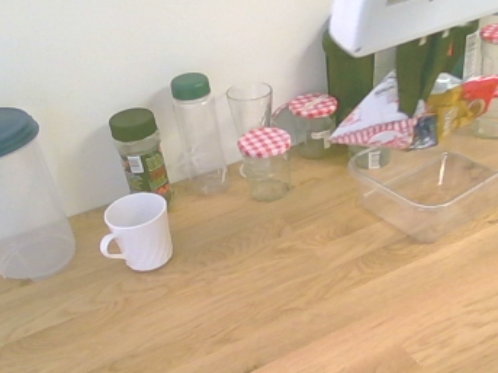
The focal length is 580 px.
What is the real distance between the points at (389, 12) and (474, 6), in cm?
10.0
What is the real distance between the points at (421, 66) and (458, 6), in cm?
6.1
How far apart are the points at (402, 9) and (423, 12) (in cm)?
2.5
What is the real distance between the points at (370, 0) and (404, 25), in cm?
5.0
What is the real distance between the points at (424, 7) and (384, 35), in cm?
4.3
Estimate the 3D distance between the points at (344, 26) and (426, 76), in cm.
12.1
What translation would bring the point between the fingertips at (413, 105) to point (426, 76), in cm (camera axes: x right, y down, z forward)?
0.6, -2.0, -3.7
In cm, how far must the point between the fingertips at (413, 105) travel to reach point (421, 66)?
5.7
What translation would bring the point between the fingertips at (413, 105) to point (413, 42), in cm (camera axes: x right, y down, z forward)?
-1.3, -4.1, -7.2
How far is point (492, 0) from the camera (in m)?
0.522
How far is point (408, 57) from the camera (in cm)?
53.9
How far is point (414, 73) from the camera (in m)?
0.544
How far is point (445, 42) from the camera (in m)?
0.535
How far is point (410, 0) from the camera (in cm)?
46.6
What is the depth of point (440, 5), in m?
0.488
